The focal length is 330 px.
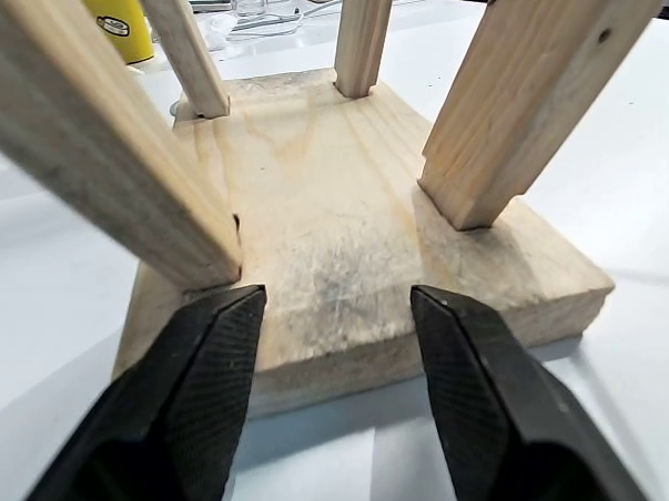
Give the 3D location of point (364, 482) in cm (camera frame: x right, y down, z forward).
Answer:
(0.8, 6.4, 8.9)

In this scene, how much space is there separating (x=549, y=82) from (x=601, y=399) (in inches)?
3.65

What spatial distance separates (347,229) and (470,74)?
6.5cm

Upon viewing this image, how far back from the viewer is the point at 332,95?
23.5 centimetres

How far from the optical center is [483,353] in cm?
6.0

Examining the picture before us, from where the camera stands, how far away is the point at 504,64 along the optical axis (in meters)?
0.100

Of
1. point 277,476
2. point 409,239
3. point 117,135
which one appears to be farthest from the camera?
point 409,239

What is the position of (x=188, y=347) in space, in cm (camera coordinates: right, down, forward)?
(-2.7, 1.8, 6.0)

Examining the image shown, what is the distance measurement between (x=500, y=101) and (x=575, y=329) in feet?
0.259

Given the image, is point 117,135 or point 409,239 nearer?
point 117,135

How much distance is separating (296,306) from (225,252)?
0.027m

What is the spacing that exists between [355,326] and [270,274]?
0.115 feet

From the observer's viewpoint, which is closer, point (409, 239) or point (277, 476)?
point (277, 476)

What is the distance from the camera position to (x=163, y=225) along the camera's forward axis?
8.0 cm

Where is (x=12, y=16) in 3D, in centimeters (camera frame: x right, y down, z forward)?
(-5.2, -3.8, 5.4)

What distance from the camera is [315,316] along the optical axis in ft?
0.320

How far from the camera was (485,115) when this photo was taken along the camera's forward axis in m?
0.110

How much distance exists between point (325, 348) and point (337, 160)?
108mm

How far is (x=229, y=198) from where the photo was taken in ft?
0.482

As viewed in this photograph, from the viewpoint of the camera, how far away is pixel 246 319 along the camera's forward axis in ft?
0.272

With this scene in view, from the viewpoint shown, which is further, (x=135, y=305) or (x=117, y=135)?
(x=135, y=305)

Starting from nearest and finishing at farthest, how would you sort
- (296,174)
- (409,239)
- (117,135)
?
(117,135)
(409,239)
(296,174)

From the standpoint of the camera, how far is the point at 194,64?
0.653 ft
